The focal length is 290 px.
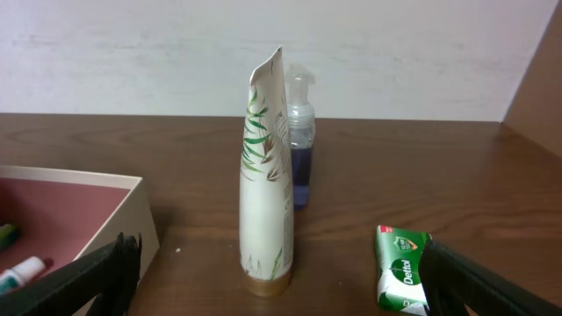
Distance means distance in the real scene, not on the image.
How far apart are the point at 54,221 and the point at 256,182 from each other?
9.77 inches

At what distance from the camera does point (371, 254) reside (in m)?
0.31

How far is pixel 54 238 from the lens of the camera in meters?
0.31

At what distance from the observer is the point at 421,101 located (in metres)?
0.61

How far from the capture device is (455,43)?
55.0cm

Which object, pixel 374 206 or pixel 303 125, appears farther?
pixel 374 206

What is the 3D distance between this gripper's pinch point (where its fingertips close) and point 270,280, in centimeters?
17.1

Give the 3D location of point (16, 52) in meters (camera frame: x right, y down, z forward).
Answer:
(-0.484, -0.193, 0.522)

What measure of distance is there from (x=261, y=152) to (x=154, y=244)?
0.613ft

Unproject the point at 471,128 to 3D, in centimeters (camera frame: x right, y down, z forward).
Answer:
(41.4, -6.1, 60.7)

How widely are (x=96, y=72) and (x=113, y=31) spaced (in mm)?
92

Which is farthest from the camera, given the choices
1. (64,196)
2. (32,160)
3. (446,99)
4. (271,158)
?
(446,99)

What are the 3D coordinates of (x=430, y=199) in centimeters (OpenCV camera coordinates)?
(21.2, 6.0, 39.5)

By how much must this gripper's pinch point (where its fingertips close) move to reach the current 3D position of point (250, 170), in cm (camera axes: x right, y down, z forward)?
(-1.9, -2.5, 10.3)

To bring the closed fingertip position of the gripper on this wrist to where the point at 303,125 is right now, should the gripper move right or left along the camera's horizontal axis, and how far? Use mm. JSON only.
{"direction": "right", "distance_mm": 28}

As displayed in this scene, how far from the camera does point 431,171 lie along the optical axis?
0.46 metres

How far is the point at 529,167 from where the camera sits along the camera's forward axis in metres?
0.48

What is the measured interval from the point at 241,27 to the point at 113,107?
31.2 cm

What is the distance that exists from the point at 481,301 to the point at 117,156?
0.50m

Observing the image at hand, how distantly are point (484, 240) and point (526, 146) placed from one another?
34.3 cm

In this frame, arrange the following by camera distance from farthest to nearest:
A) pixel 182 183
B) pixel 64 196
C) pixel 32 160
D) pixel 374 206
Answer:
pixel 32 160
pixel 182 183
pixel 374 206
pixel 64 196

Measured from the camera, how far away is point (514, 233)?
34.4cm

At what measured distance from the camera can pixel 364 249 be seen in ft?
1.03

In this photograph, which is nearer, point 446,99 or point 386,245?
point 386,245

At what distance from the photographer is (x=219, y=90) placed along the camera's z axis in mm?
577

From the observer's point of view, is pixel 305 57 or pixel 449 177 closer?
pixel 449 177

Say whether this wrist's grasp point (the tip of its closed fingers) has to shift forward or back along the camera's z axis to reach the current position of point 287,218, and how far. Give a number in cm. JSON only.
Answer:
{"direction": "forward", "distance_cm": 13.1}
